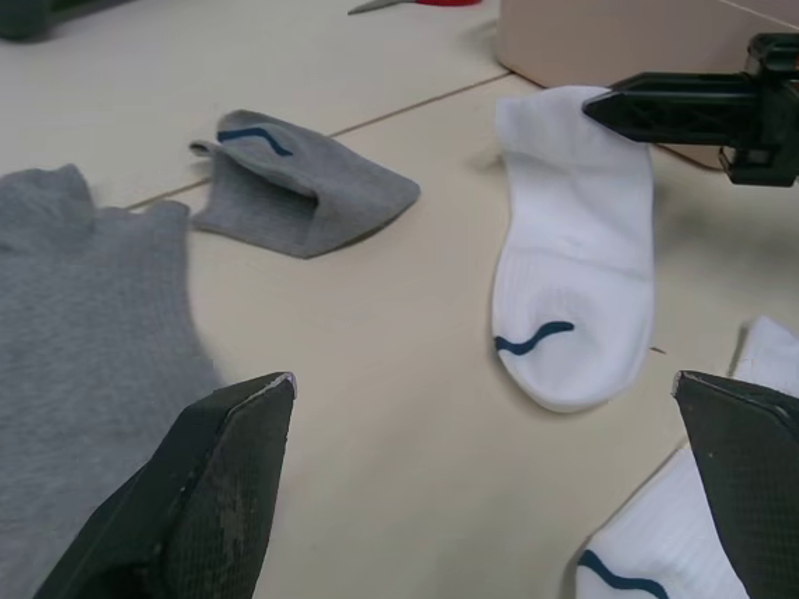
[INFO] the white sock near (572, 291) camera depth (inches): 11.2
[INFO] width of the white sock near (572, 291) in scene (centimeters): 8.3
